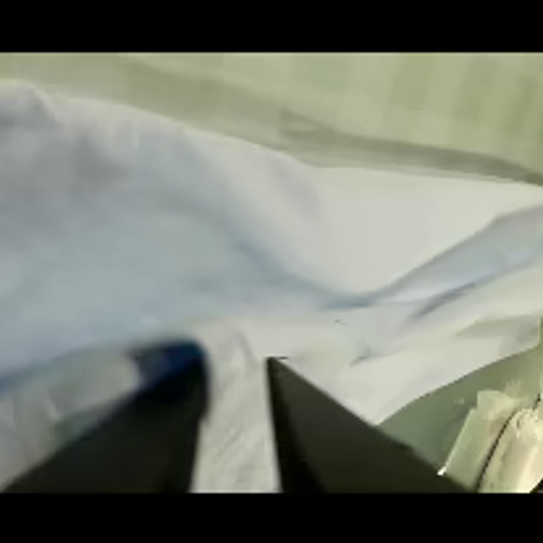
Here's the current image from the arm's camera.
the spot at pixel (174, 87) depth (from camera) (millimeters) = 207
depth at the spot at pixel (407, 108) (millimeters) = 315
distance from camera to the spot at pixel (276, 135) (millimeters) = 254
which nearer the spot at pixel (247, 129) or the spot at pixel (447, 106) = spot at pixel (247, 129)
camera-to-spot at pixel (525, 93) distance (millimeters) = 409
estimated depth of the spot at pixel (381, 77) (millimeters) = 288
